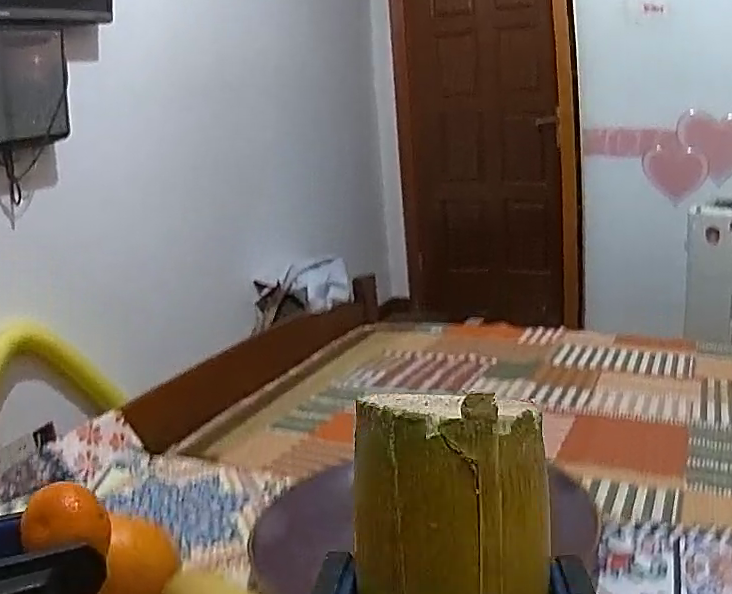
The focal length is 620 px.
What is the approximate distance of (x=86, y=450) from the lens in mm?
781

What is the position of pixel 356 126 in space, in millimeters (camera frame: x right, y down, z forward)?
(-58, -801, 2828)

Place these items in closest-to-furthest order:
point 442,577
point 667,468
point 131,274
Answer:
point 442,577 → point 667,468 → point 131,274

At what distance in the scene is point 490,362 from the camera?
121.4cm

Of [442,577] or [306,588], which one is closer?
[442,577]

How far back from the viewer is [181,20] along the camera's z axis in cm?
179.6

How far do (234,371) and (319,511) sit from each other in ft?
2.58

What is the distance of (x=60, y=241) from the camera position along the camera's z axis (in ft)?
4.76

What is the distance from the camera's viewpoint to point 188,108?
6.118 feet

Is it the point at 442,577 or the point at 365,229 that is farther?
the point at 365,229

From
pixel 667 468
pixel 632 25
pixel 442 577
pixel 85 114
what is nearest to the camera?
pixel 442 577

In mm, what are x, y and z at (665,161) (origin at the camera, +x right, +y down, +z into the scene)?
(995, -505, 1917)

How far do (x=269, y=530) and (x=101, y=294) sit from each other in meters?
1.41

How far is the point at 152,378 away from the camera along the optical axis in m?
1.73

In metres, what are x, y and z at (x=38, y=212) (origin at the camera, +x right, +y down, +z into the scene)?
(-0.814, -0.244, 1.386)

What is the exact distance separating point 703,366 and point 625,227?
41.72 inches

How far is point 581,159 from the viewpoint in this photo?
206.9 cm

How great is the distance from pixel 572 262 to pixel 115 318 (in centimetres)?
150.7

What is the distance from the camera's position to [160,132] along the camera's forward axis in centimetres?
176.0

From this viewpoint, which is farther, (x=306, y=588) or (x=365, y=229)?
(x=365, y=229)

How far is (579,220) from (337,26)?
1.42 m

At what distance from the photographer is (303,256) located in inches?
97.37

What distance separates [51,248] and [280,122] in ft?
3.69
